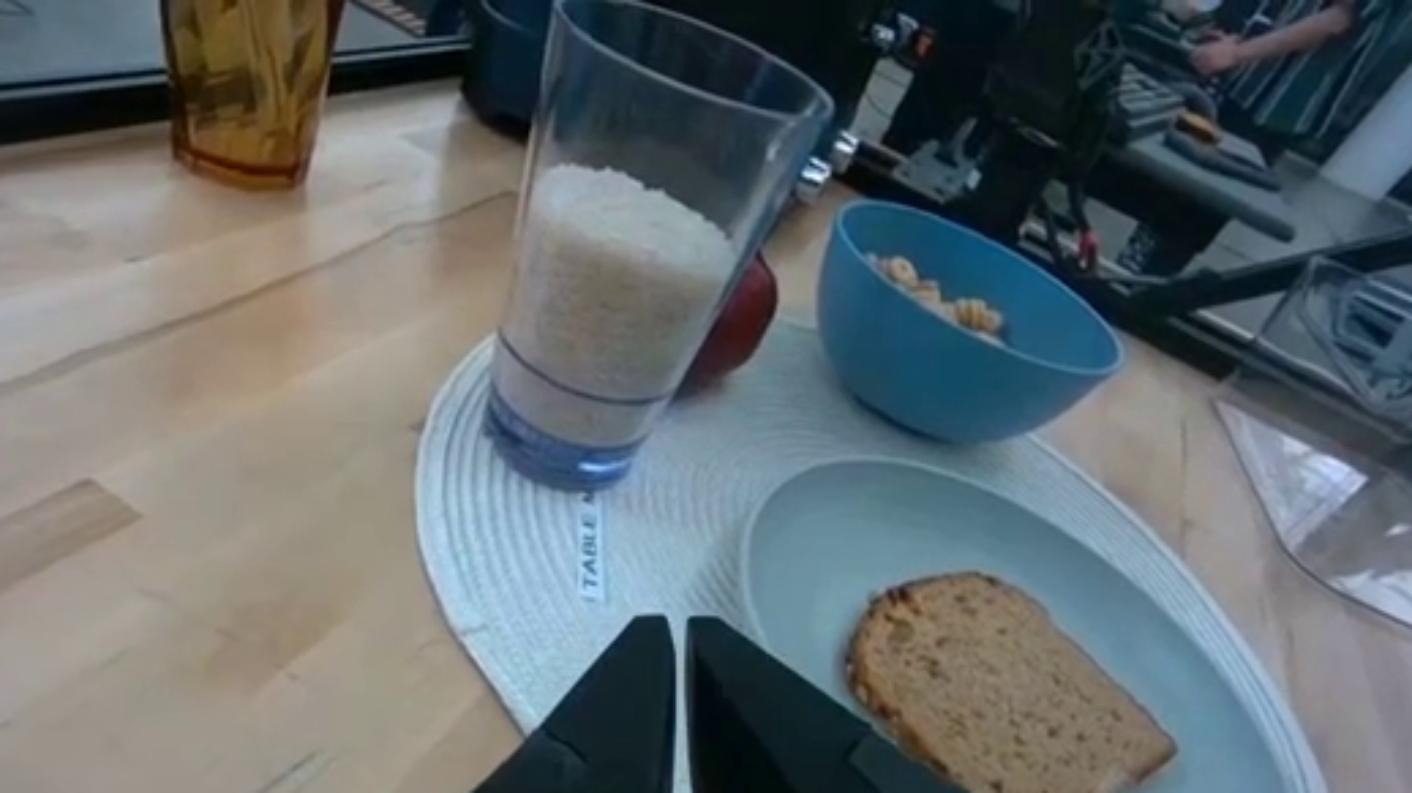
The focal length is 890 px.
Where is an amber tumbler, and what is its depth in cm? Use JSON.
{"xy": [249, 44], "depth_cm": 36.8}
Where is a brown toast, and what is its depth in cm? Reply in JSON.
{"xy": [993, 696], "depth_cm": 28.6}
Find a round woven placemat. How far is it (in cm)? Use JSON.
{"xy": [775, 423], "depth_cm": 40.3}
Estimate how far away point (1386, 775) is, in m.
0.359
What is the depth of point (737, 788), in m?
0.079
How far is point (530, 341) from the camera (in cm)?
28.8
